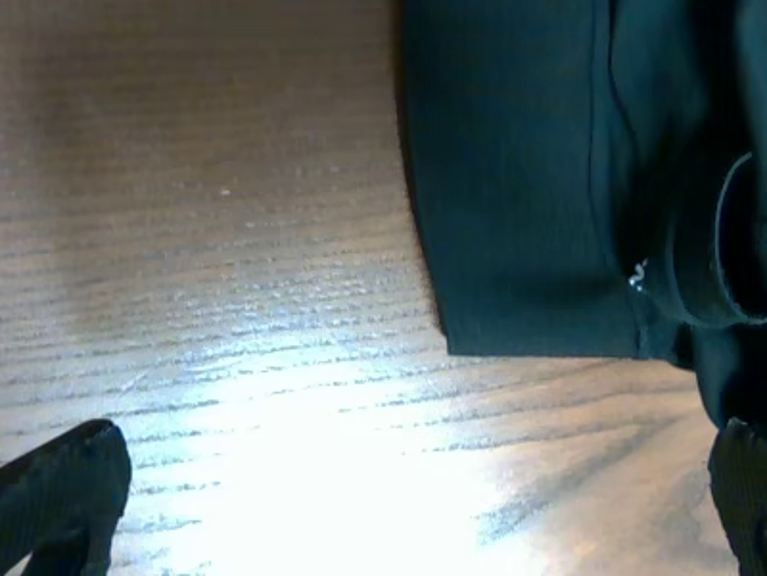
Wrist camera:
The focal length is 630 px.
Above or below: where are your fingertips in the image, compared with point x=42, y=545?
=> above
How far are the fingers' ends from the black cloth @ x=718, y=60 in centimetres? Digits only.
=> 16.9
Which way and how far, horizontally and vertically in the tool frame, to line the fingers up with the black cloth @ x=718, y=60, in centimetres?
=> right by 9.6; up by 3.4
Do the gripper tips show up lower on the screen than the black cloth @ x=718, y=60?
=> yes
